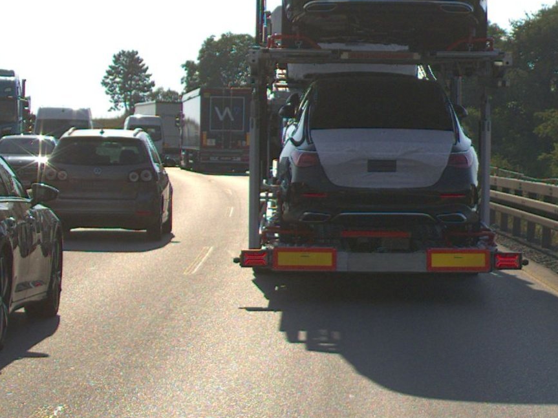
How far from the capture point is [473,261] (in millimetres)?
19462

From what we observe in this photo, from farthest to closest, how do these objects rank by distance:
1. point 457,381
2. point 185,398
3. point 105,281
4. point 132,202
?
point 132,202 > point 105,281 > point 457,381 > point 185,398

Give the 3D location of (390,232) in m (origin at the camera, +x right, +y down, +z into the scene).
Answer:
(1.05, 0.22, 21.02)

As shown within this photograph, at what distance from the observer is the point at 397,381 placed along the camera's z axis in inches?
536

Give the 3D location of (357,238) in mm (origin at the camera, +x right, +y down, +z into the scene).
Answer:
(725, 272, 20580)

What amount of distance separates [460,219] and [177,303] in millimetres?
2617

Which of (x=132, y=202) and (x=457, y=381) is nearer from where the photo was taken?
(x=457, y=381)

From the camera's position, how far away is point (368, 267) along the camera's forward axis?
19.4m

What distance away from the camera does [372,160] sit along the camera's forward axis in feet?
63.1

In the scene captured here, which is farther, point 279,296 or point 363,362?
point 279,296

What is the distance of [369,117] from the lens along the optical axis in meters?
20.9

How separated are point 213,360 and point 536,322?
4144mm

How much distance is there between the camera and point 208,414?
12.3m

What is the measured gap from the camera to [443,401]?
12.6m

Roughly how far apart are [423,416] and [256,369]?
236 cm

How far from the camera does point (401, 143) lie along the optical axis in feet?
63.3

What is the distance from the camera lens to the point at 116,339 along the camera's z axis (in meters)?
16.1

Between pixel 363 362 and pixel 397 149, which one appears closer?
pixel 363 362

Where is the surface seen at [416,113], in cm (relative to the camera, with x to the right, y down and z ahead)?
(121, -83, 1942)

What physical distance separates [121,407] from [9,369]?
2.00 meters

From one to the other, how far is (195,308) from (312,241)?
1.65 meters

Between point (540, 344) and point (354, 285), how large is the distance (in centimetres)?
586

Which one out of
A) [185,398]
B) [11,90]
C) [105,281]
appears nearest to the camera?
[185,398]
